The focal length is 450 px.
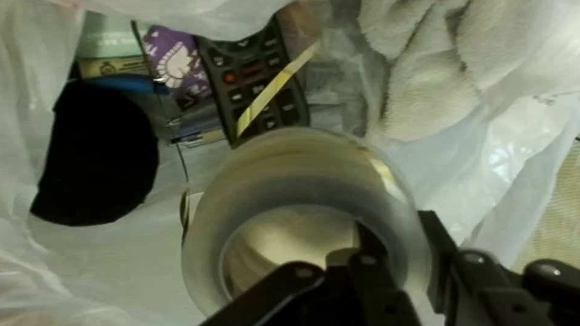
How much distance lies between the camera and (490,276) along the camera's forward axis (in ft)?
0.373

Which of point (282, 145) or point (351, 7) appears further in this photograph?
point (351, 7)

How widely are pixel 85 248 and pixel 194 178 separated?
95mm

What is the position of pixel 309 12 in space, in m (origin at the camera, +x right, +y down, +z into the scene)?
(0.011, -0.079, 0.240)

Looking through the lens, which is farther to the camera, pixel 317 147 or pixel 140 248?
pixel 140 248

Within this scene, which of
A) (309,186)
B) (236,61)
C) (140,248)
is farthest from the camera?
(140,248)

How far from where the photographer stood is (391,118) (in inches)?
11.16

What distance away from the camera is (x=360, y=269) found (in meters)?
0.121

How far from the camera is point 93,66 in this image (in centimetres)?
24.9

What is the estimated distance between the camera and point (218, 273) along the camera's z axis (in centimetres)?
15.3

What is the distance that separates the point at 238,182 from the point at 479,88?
0.175 m

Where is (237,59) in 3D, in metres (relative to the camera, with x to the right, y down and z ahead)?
(-0.029, -0.057, 0.255)

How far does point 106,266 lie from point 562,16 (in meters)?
0.329

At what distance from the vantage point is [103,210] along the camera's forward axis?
0.287 metres

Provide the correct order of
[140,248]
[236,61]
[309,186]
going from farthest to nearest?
1. [140,248]
2. [236,61]
3. [309,186]

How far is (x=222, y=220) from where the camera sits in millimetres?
146

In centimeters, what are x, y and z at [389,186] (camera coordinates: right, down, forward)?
(3.2, 0.8, 14.2)

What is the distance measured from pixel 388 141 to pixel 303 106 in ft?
0.204

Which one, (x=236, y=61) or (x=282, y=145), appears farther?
(x=236, y=61)

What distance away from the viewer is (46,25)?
8.59 inches

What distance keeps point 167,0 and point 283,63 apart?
8.5cm

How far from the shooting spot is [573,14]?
7.91 inches

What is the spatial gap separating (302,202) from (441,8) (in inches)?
6.23
